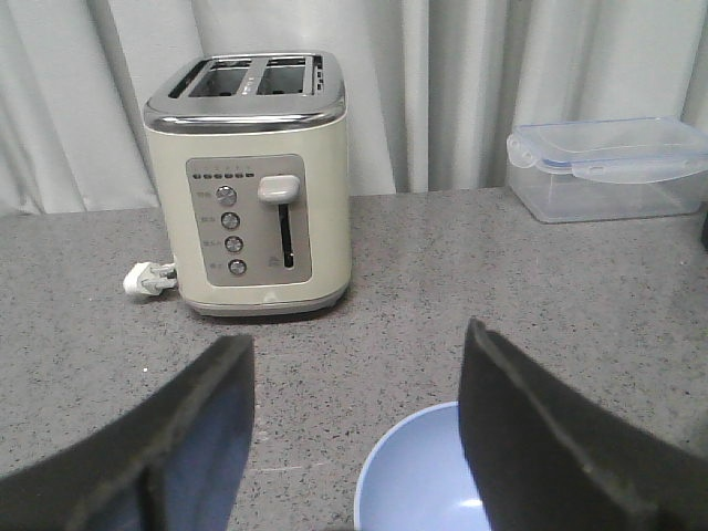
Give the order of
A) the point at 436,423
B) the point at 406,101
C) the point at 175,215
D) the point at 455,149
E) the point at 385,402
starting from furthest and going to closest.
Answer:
the point at 455,149 > the point at 406,101 > the point at 175,215 > the point at 385,402 > the point at 436,423

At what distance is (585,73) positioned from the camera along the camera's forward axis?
0.66 m

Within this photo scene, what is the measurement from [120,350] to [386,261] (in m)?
0.25

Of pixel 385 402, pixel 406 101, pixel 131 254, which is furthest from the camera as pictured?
pixel 406 101

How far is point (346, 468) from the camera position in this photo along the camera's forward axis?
0.34 meters

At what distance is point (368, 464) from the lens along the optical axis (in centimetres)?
27.5

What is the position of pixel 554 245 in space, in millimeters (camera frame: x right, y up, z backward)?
(207, -4, -563)

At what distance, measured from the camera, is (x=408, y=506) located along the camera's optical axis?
29.3 cm

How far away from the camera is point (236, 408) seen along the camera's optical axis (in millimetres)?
100

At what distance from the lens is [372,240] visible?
0.58 meters

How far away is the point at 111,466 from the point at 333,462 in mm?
297

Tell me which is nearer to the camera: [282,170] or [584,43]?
[282,170]

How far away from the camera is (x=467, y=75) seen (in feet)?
2.07

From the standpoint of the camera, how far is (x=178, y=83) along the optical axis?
45.7 centimetres

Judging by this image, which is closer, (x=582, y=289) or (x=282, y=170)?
(x=282, y=170)

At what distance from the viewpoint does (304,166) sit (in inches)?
15.32

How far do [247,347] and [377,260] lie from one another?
17.44 inches

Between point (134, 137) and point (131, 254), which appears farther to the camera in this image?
point (134, 137)

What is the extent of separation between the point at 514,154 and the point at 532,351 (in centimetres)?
27.2

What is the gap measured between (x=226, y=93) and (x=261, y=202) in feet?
0.60

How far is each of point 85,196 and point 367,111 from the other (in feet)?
1.16

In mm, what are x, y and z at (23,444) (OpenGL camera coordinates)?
(-219, -135, -362)

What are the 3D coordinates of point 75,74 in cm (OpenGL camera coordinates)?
(-29.9, 17.8, -58.7)
